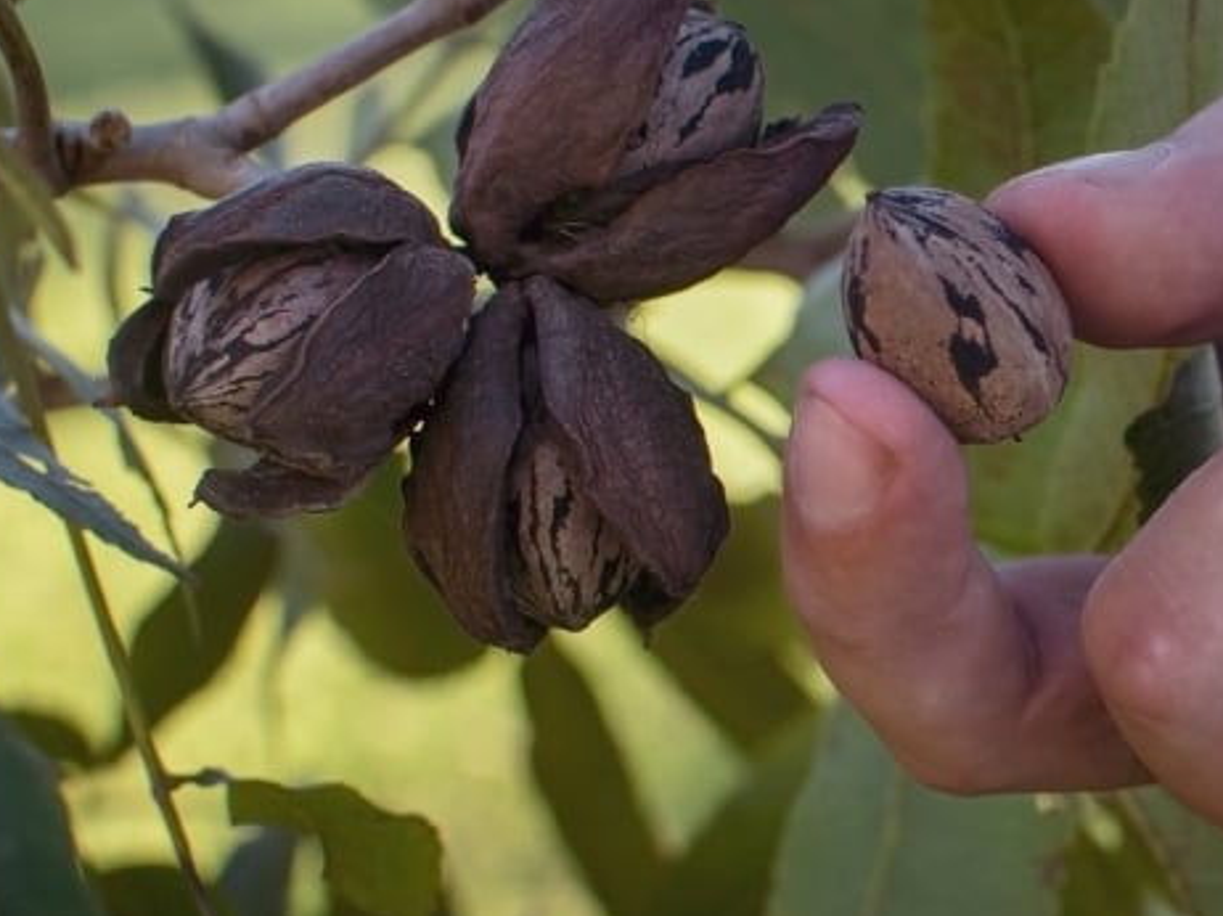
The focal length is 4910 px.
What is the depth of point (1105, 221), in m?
0.49
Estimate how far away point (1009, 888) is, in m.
0.61
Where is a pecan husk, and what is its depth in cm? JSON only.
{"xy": [295, 332], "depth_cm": 47.1}
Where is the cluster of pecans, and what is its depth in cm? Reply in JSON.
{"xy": [525, 364], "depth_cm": 48.2}
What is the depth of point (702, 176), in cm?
48.5
